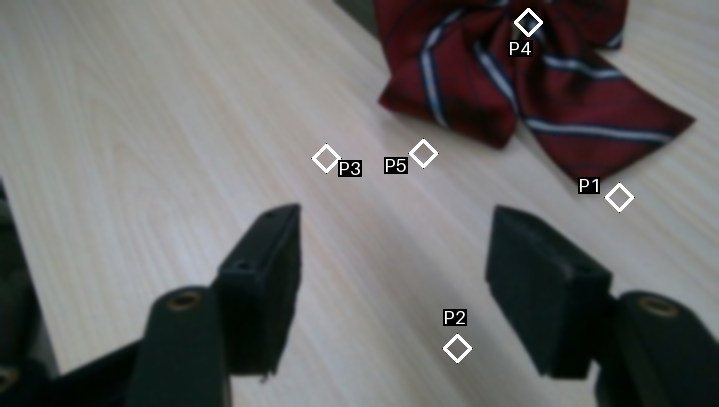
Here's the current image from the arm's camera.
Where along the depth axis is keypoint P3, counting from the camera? 19.3cm.
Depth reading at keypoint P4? 17.1cm.
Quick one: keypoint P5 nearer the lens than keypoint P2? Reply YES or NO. NO.
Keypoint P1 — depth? 16.5cm.
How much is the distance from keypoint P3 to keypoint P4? 11.6cm.
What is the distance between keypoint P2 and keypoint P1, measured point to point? 10.0cm.
